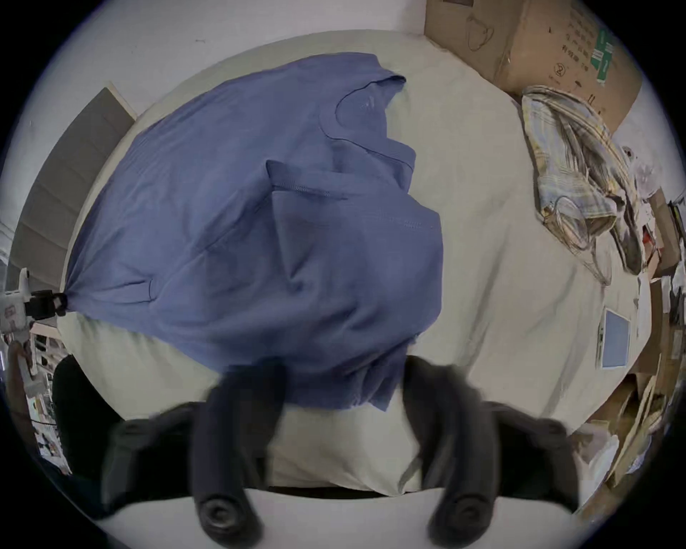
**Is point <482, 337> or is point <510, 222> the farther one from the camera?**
Point <510, 222>

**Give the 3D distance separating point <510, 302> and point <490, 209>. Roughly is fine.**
~8 cm

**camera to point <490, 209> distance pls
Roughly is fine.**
~14 cm

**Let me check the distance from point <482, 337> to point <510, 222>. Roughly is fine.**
~11 cm

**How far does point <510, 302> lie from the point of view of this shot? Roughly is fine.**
~12 cm

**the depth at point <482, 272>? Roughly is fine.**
~13 cm

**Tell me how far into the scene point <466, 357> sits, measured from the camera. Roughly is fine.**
~11 cm

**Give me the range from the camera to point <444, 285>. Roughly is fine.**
~13 cm

